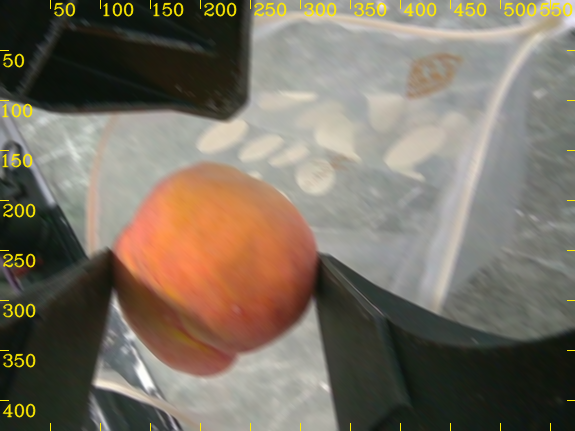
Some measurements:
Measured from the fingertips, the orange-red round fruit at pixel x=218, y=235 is three centimetres away.
